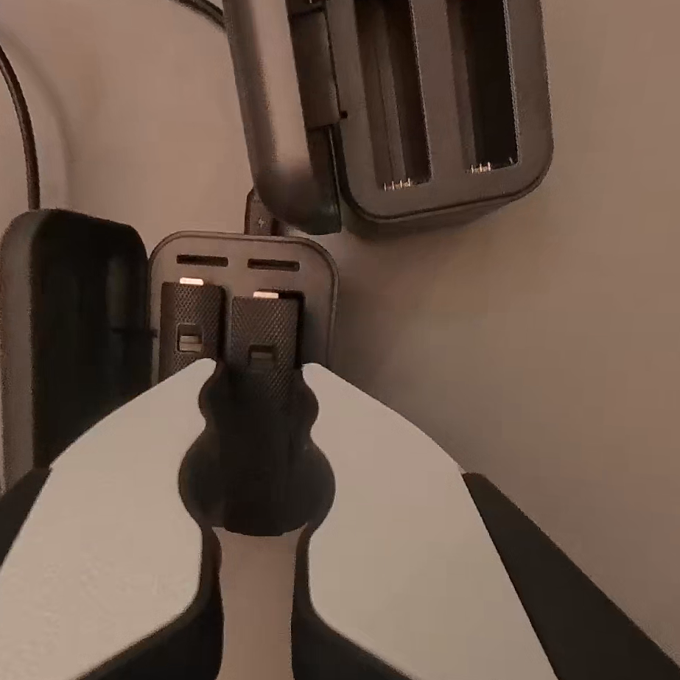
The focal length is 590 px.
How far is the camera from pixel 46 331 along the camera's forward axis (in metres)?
0.112

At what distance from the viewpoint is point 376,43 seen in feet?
0.533

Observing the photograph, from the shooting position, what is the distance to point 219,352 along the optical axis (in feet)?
0.476

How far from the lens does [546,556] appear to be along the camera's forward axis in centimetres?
8.1

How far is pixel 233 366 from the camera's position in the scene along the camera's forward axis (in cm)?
14.3

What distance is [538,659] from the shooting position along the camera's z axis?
2.61 inches

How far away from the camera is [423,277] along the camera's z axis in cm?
19.8

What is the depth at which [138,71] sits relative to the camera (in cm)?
19.0
